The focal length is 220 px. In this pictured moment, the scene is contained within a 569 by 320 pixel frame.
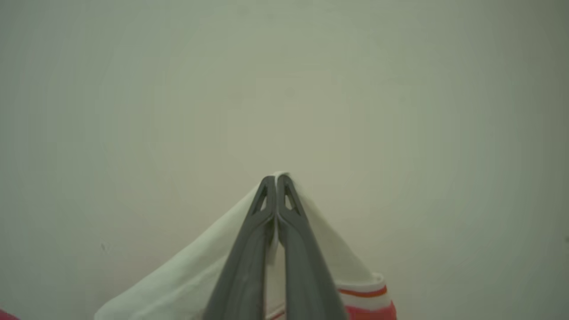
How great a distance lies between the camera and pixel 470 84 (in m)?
0.348
